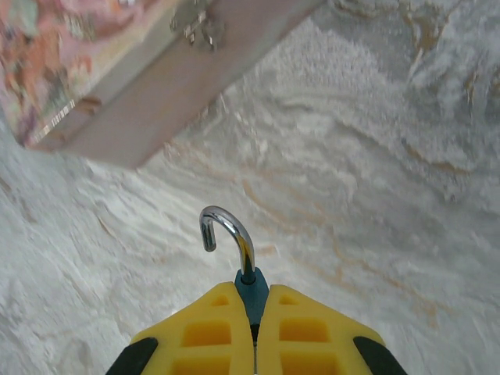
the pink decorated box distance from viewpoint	164 millimeters
